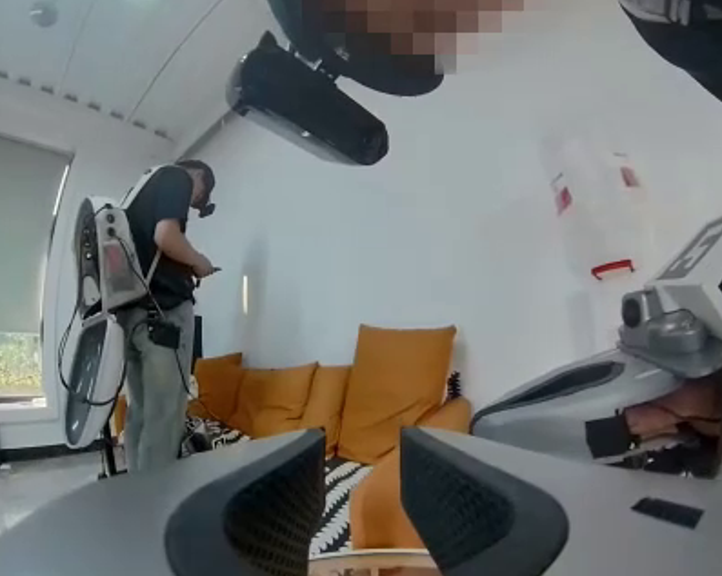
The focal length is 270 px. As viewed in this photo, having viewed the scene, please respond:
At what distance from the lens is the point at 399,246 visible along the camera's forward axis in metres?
1.16

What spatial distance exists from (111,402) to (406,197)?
4.281ft

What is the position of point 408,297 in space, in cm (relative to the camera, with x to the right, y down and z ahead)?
(19.2, 3.6, 110.5)

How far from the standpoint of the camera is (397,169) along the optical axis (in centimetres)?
121.7

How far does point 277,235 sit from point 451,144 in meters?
1.05

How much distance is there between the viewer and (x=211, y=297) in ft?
6.14

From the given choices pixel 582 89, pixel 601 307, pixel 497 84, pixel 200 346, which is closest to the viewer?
pixel 601 307

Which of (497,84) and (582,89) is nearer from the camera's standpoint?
(582,89)

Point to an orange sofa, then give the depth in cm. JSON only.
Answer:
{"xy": [375, 384], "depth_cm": 94.0}

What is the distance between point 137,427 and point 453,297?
1.33 metres

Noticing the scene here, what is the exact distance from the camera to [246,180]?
1840 millimetres

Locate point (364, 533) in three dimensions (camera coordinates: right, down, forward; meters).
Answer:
(0.006, 0.391, 0.346)

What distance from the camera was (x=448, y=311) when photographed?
3.320 feet

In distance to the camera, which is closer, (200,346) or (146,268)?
(146,268)

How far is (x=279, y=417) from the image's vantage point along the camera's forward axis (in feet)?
3.40

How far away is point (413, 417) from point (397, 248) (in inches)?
26.80

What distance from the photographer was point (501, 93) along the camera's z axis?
39.45 inches

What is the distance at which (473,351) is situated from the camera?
3.087 ft

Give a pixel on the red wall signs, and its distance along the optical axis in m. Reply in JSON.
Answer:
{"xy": [611, 271], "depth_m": 0.562}
